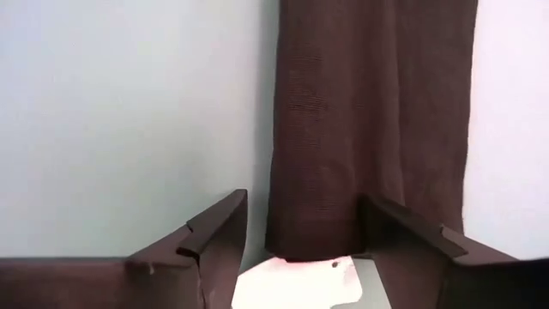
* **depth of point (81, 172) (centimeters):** 9.4
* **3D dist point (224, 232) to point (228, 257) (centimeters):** 0.9
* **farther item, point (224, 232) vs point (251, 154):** point (251, 154)
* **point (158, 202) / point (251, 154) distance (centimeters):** 3.9
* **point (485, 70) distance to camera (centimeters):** 15.7
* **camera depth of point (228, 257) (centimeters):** 7.8
